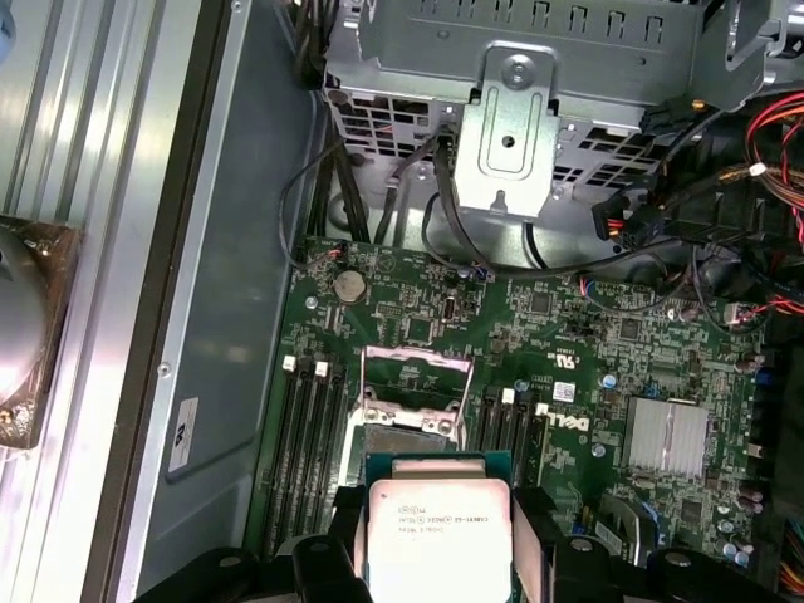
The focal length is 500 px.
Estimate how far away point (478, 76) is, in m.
0.249
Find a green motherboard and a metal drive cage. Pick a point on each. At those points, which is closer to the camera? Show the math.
Green motherboard: pixel (565, 339), depth: about 31.7 cm
Metal drive cage: pixel (509, 127), depth: about 24.5 cm
Compare the depths: 24.5 < 31.7
Closer: metal drive cage
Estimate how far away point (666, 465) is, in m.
0.300
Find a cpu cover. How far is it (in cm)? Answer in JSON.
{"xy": [416, 378], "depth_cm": 31.8}
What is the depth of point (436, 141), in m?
0.270
